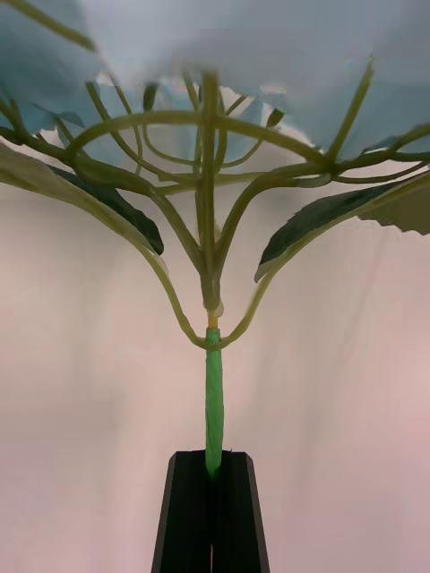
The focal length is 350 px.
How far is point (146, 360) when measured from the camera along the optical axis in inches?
6.42

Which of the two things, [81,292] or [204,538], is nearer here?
[204,538]

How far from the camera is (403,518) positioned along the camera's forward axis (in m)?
0.195

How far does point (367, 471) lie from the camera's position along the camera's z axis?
188 millimetres

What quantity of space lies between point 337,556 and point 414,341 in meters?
0.126

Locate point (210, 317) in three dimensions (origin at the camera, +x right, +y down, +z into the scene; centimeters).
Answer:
(-0.1, 1.4, 16.5)

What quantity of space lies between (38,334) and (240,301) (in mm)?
92

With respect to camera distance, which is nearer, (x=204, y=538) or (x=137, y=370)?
(x=204, y=538)

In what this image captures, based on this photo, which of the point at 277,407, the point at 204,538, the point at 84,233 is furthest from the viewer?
the point at 277,407

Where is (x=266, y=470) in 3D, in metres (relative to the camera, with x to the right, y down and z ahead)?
(0.027, 0.094, 0.178)

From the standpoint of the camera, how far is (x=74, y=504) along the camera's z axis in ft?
0.543

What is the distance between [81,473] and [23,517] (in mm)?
34

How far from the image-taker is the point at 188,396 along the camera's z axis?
6.61 inches

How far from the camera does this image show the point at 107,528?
169mm

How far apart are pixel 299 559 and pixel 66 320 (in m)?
0.176

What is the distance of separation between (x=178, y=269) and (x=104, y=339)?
0.046m

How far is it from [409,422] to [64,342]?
0.183 m

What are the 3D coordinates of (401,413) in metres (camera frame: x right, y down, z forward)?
(0.101, 0.068, 0.187)

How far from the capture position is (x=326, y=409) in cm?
18.0

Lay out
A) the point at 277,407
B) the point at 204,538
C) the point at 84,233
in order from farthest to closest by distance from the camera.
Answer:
the point at 277,407, the point at 84,233, the point at 204,538

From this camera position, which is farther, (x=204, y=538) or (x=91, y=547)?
(x=91, y=547)

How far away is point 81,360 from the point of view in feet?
0.521

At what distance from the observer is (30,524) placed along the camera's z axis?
0.163 metres
